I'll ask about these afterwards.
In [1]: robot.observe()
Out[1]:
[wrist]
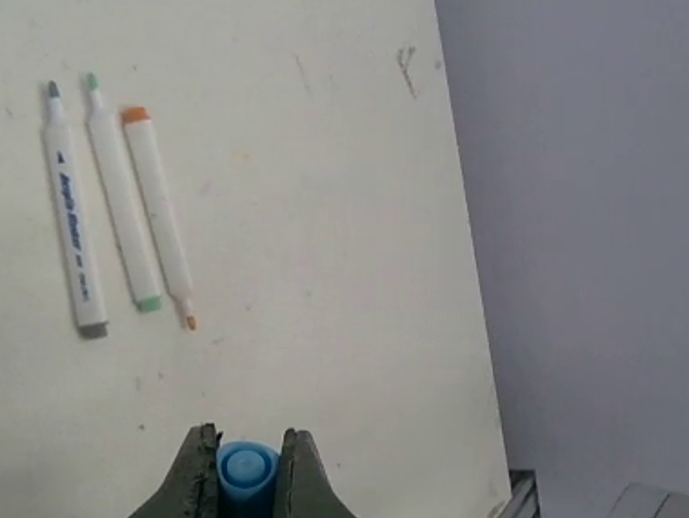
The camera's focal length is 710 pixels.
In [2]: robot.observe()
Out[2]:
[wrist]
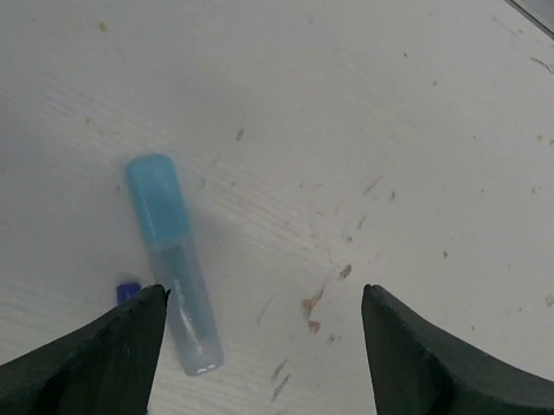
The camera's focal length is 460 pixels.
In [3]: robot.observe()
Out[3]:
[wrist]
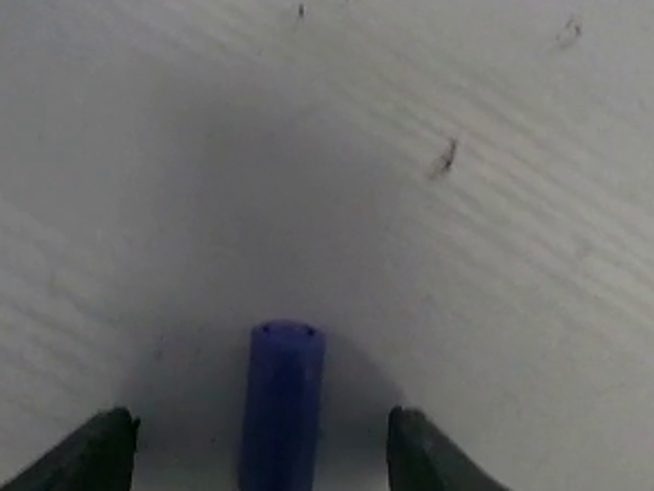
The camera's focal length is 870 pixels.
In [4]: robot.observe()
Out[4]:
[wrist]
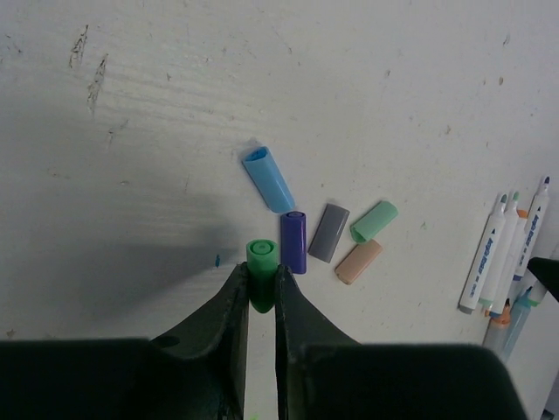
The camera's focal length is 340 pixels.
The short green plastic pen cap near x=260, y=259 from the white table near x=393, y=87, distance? ~0.128 m
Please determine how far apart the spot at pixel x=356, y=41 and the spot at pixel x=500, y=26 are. ~0.139 m
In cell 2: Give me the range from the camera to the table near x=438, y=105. ~0.285 m
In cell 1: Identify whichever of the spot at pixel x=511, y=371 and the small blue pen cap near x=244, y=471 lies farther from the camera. the spot at pixel x=511, y=371
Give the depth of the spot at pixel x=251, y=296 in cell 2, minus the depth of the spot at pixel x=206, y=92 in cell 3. 0.122 m
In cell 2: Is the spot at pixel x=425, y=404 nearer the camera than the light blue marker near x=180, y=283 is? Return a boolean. true
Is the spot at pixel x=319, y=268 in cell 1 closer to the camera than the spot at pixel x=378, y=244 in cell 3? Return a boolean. false
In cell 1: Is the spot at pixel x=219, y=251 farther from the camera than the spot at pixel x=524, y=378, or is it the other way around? the spot at pixel x=524, y=378
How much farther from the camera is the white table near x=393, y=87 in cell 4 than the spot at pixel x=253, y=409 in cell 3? 0.046 m
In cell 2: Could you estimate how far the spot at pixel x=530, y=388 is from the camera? ~0.069 m
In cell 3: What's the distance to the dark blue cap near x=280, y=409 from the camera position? ~0.144 m
